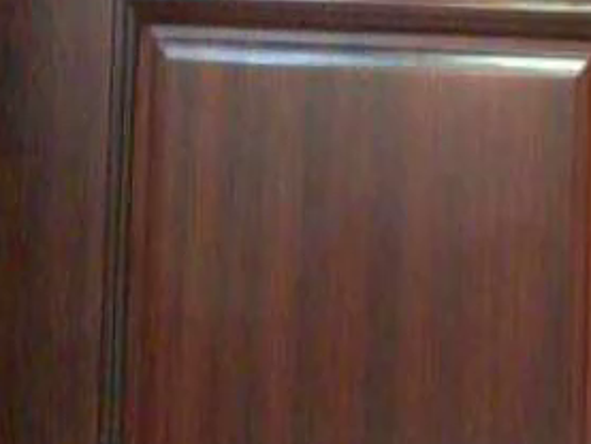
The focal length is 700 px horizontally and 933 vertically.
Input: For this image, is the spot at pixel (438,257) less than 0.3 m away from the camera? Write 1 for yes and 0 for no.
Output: 0
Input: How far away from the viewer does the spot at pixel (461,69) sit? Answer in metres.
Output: Approximately 0.60 m
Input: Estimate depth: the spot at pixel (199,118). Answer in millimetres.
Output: Approximately 644 mm
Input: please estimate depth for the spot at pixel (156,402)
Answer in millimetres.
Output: Approximately 639 mm
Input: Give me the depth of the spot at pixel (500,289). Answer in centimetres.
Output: Approximately 58 cm
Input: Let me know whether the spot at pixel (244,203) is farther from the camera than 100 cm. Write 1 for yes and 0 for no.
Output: 0
